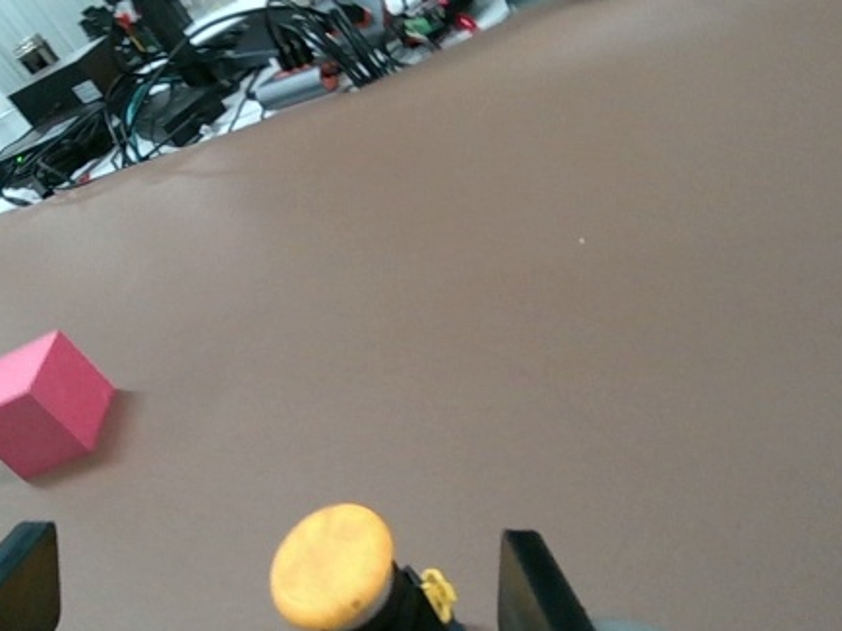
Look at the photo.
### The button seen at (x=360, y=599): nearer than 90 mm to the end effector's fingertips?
yes

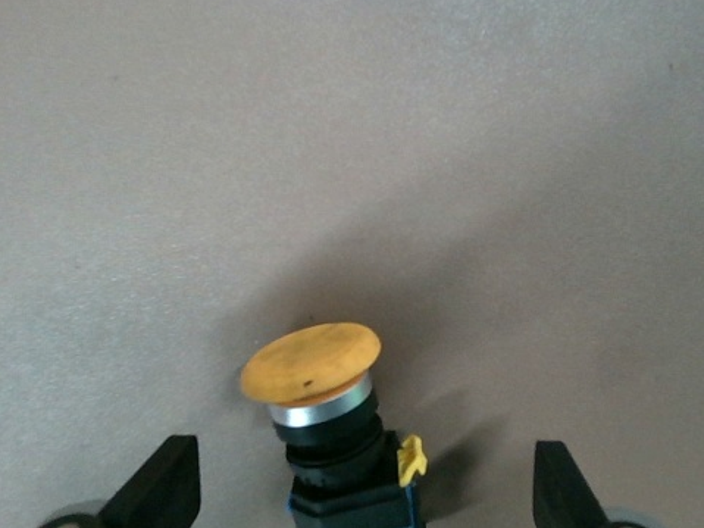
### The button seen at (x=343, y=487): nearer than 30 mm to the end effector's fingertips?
yes

